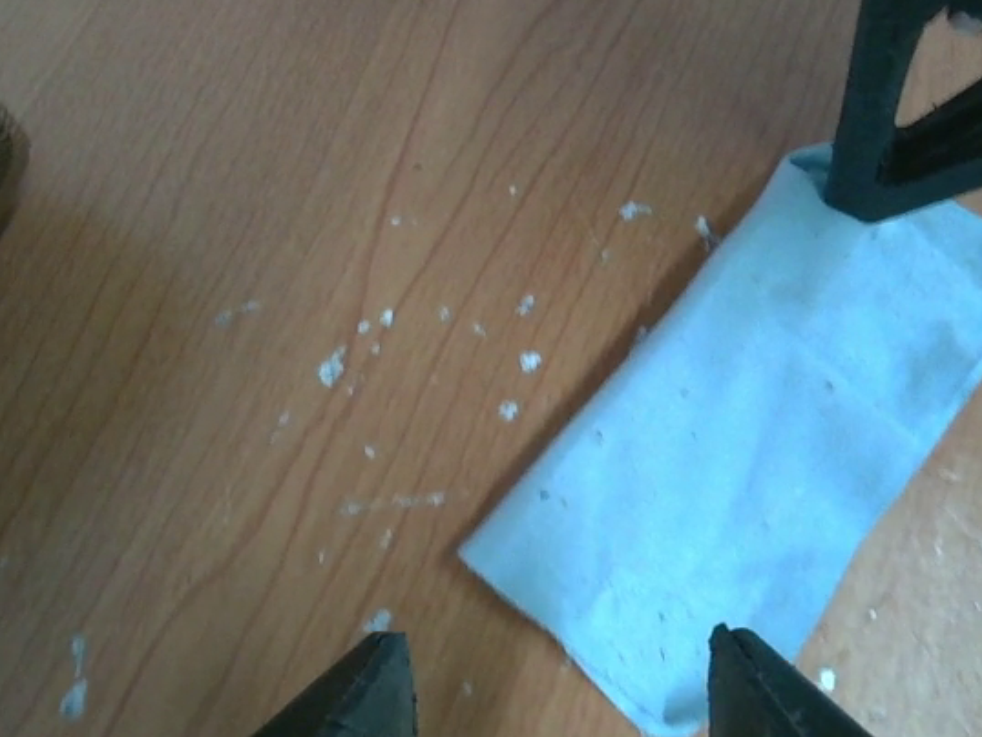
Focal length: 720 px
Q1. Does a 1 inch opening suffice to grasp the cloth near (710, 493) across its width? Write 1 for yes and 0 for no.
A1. 0

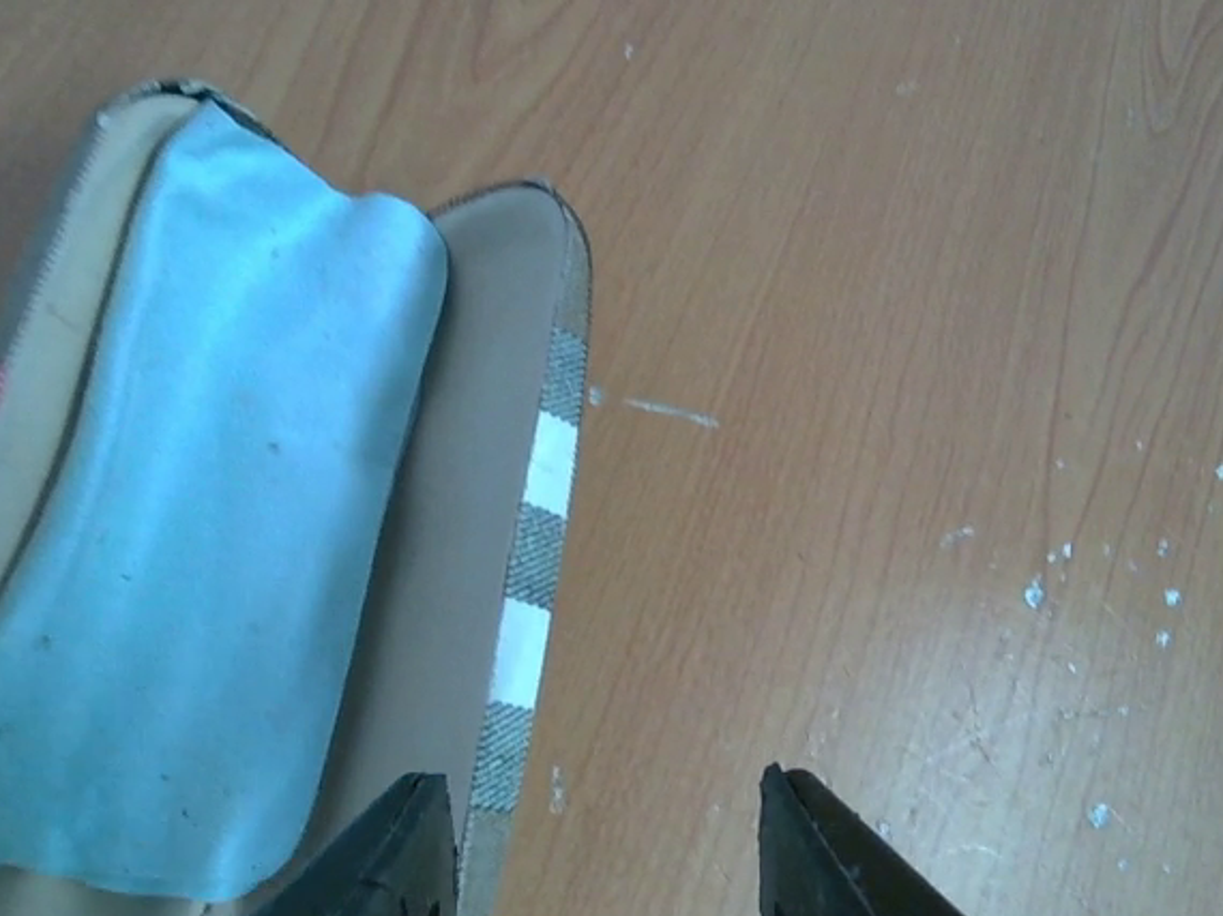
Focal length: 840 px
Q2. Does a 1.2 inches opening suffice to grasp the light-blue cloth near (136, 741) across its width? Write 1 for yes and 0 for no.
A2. 0

